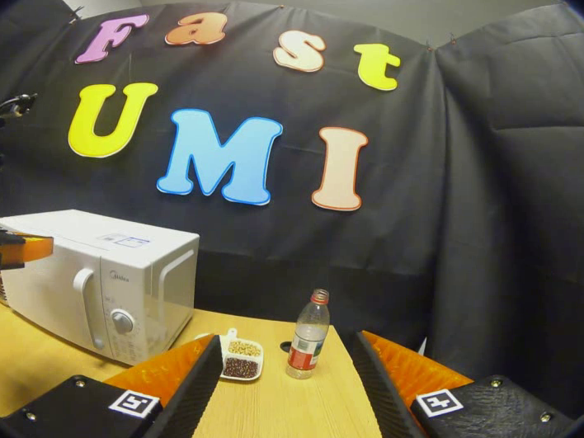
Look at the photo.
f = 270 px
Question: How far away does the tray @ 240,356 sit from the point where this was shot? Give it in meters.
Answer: 0.459 meters, roughly.

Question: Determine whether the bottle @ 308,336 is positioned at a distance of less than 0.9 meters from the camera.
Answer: Yes

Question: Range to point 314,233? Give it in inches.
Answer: Maybe 30.3 inches.

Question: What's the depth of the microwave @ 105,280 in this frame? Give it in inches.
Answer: It's 12.1 inches away.

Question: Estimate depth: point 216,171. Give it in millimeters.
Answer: The depth is 738 millimeters.

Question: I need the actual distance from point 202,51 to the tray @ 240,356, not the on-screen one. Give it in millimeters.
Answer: Straight line: 1037 millimeters.

